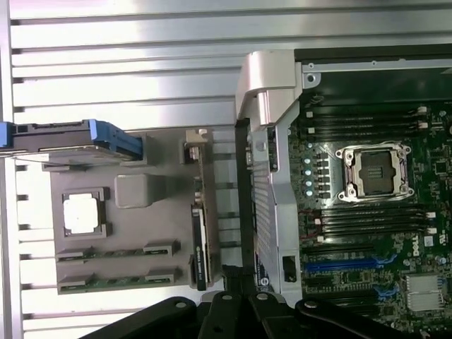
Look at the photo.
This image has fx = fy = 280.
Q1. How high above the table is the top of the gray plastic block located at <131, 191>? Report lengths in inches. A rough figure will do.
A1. It reaches 6 inches.

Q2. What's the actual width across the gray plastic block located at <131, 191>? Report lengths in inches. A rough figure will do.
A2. 1 inch

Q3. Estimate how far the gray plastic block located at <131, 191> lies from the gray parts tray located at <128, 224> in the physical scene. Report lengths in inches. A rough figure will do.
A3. About 6 inches.

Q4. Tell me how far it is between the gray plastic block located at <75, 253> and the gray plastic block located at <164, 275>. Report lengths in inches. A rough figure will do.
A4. I'd say 4 inches.

